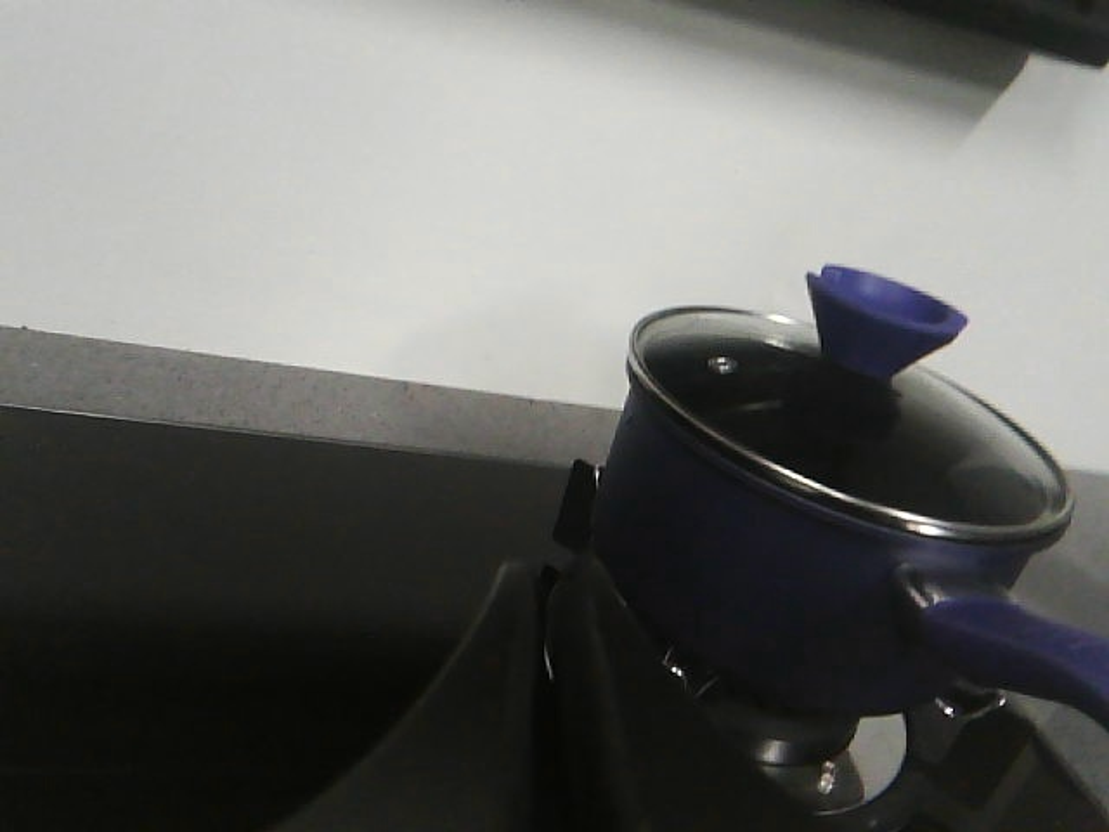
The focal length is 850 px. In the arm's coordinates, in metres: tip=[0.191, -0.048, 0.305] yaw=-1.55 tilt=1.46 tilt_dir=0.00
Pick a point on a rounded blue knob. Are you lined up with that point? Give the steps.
Rounded blue knob: pixel (879, 325)
Spot straight below the gripper: below the picture
Offset right in the picture ≈ 0.116 m
Offset up in the picture ≈ 0.176 m
Picture right, in the arm's axes = (cos(yaw), sin(yaw)) = (cos(-1.55), sin(-1.55)) = (0.021, -1.000)
Picture up, in the arm's axes = (-sin(yaw), cos(yaw)) = (1.000, 0.021)
Move = offset right · picture right + offset up · picture up = 0.116 · (0.021, -1.000) + 0.176 · (1.000, 0.021) = (0.178, -0.112) m
Goal = tip + move = (0.191, -0.048) + (0.178, -0.112) = (0.369, -0.160) m
Distance to move = √(0.178² + (-0.112)²) = 0.210 m
Lined up (within 0.02 m)? 0.210 ≥ 0.02, so no
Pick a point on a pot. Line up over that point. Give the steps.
Pot: pixel (818, 515)
Spot straight below the gripper: below the picture
Offset right in the picture ≈ 0.098 m
Offset up in the picture ≈ 0.127 m
Picture right, in the arm's axes = (cos(yaw), sin(yaw)) = (cos(-1.55), sin(-1.55)) = (0.021, -1.000)
Picture up, in the arm's axes = (-sin(yaw), cos(yaw)) = (1.000, 0.021)
Move = offset right · picture right + offset up · picture up = 0.098 · (0.021, -1.000) + 0.127 · (1.000, 0.021) = (0.129, -0.095) m
Goal = tip + move = (0.191, -0.048) + (0.129, -0.095) = (0.320, -0.143) m
Distance to move = √(0.129² + (-0.095)²) = 0.160 m
Lined up already (within 0.02 m)? 0.160 ≥ 0.02, so no
